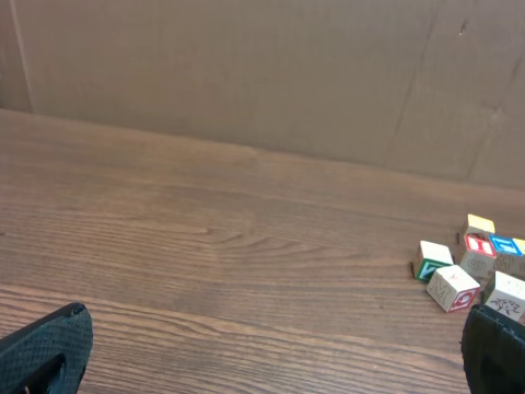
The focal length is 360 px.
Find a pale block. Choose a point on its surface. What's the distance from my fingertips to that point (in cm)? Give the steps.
Where the fingertips would meet: pixel (267, 323), depth ~ 9.5 cm
Pale block: pixel (434, 257), depth ~ 36.3 cm
Ahead = object depth - fingertip depth = 36.3 - 9.5 = 26.8 cm
Right of the fingertips ~ 16.8 cm
Down from the fingertips ~ 2.7 cm
Distance = sqrt(ahead**2 + right**2 + down**2) = sqrt(26.8**2 + 16.8**2 + 2.7**2) = 31.7 cm
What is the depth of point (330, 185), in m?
0.535
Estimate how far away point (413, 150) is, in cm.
60.1
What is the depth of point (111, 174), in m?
0.481
